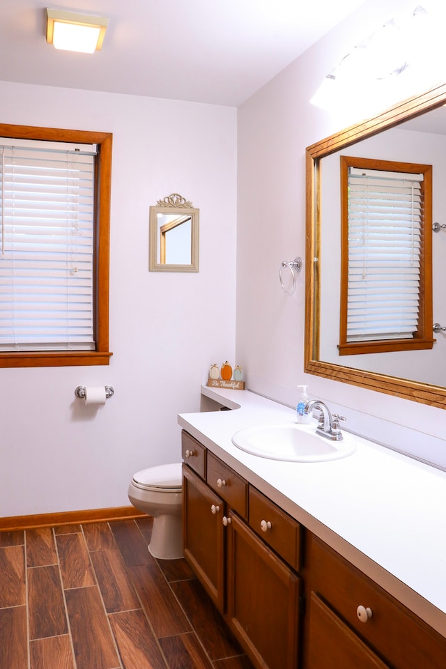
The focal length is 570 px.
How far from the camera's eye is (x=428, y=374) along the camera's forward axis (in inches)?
73.0

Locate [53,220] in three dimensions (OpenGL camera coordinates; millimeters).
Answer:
(-960, 644, -3244)

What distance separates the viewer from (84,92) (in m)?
3.22

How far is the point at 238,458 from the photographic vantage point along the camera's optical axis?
6.39 ft

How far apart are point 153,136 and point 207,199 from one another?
1.56ft

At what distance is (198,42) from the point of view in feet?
8.47

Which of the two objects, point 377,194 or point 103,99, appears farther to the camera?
point 103,99

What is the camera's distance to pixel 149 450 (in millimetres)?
3465

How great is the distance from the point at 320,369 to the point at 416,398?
66cm

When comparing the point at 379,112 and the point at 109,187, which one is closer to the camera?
the point at 379,112

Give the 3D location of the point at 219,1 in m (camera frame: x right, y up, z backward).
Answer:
(-0.01, 1.29, -2.22)

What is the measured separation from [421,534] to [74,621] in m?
1.61

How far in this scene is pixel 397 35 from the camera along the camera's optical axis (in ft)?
6.39

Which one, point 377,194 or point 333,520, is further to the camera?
point 377,194

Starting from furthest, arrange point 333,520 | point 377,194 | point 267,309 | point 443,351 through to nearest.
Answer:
point 267,309 > point 377,194 > point 443,351 > point 333,520

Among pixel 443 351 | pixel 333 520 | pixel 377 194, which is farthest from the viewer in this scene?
pixel 377 194

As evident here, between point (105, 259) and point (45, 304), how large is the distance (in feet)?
1.38

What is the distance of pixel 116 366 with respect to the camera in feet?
11.0

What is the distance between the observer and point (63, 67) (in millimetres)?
2902

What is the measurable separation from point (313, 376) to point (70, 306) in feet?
4.89

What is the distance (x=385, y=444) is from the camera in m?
2.10

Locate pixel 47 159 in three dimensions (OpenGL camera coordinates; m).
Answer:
(-0.99, 0.98, -3.22)

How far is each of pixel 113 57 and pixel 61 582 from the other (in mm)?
2488
